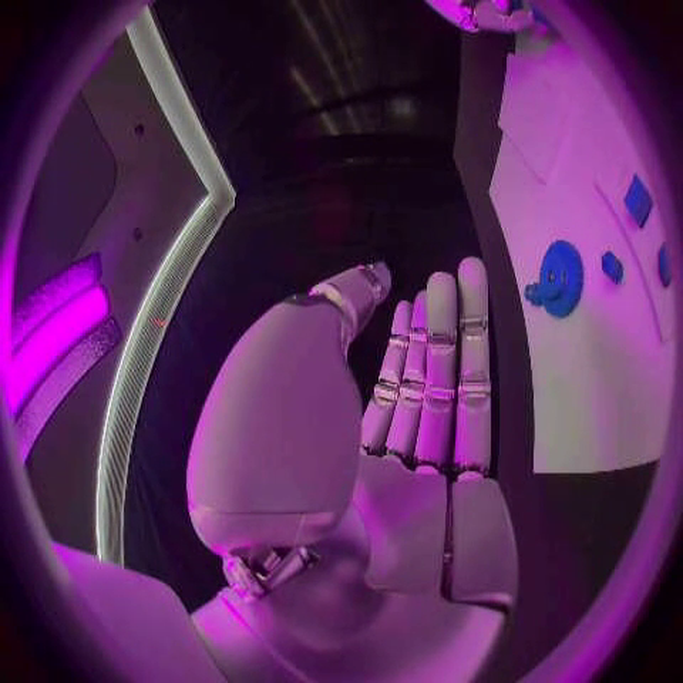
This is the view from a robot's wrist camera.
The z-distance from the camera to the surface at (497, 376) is 29.0 centimetres.
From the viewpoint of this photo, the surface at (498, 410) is 26.8 centimetres away.
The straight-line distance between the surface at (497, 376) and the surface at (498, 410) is 5.1 centimetres.
